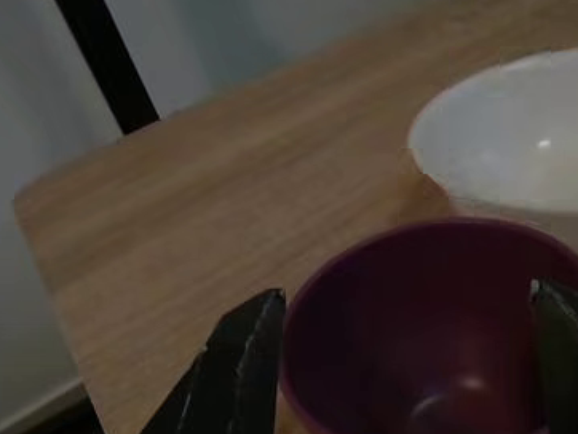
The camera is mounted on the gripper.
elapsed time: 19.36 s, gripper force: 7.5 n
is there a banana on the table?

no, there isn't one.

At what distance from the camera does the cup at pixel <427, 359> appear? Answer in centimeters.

23.8

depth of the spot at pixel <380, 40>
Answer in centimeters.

55.6

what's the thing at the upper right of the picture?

it's a white, rounded bowl-like container.

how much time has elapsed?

19.36 s have elapsed.

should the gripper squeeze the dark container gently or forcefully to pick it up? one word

gently

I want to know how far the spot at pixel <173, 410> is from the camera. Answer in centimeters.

8.0

